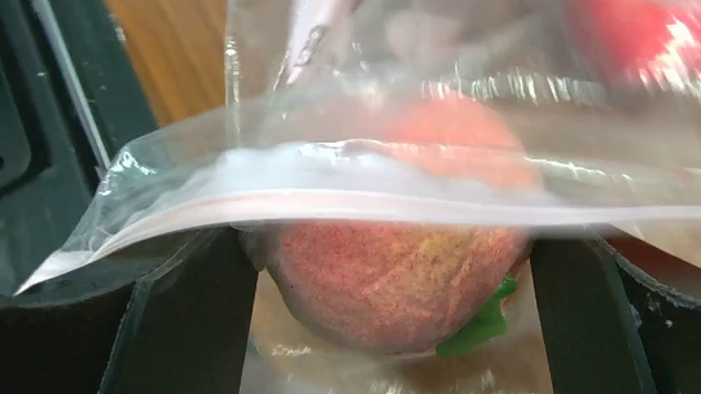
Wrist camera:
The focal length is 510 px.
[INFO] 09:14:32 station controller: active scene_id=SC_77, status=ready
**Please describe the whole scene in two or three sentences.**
A transparent zip bag with a pale pinkish seal stretches across the view, between two dark gripper fingers at the lower edge. A round, mottled reddish object with something green beside it lies behind the bag's edge, and a blurred bright red item appears at the upper right. A wood-toned surface and a dark object are visible at the upper left.

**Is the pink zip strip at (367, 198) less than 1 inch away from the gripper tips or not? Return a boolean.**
false

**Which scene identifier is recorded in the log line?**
The identifier is SC_77.

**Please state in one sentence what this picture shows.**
The picture shows a clear plastic zip bag held open in front of the camera, with a round reddish object and a bit of green visible through and below it.

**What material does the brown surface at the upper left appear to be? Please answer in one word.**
Wood

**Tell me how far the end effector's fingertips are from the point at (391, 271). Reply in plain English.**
Straight-line range from the fingertips to the point at (391, 271): 1.6 inches.

